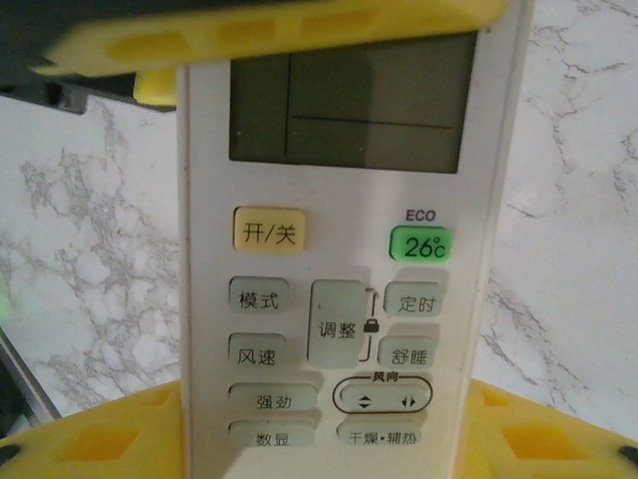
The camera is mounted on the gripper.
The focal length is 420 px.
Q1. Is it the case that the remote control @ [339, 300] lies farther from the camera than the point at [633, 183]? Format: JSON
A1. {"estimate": false}

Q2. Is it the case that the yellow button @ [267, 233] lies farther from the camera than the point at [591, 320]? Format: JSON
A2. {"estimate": false}

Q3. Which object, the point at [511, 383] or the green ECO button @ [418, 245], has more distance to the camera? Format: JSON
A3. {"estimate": "point at [511, 383]"}

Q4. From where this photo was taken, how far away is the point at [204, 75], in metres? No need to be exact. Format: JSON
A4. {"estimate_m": 0.06}

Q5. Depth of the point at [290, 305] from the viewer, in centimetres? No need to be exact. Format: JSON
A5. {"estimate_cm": 7}

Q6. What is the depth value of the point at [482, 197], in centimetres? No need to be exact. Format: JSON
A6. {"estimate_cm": 7}

